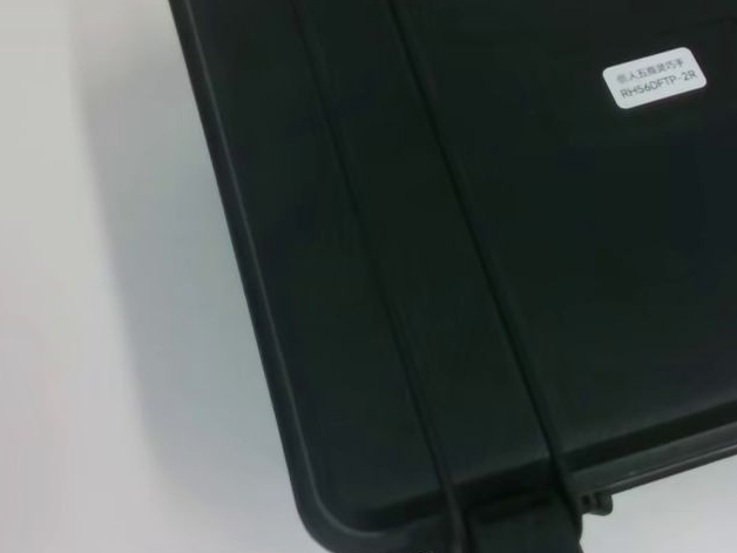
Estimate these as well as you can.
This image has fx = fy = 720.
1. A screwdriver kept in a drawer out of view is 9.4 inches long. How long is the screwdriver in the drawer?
The screwdriver is 9.4 inches long.
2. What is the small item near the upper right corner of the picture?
A printed label
3. How far is the spot at (80, 417) from me, looking through this camera? [metres] Roughly is fine.
Close to 0.29 m.
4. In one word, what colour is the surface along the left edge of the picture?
White
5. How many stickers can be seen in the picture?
Just one
6. Estimate the distance between the camera and the spot at (76, 412). [metres] Roughly is fine.
0.29 m from the camera.
7. Distance of the ribbed lid near (487, 290) from the lens? [metres] Roughly is fine.
Around 0.20 m.
